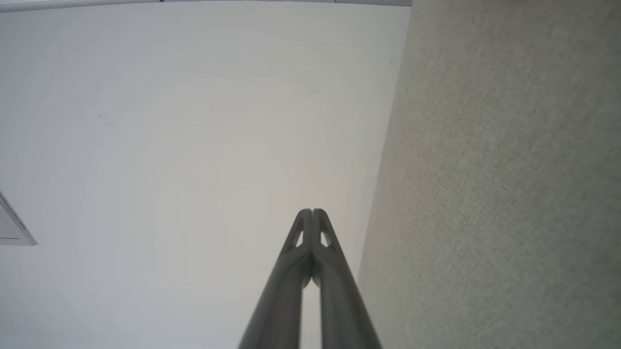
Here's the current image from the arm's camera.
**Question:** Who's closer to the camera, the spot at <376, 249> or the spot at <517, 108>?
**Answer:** spot at <517, 108>

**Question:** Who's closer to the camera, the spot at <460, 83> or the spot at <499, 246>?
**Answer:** spot at <499, 246>

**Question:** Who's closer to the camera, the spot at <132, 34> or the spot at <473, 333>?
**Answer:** spot at <473, 333>

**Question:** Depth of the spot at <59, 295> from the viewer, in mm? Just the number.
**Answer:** 655

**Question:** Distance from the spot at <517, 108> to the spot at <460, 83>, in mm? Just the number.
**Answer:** 62

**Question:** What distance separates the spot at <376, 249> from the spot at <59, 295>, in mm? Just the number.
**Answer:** 903

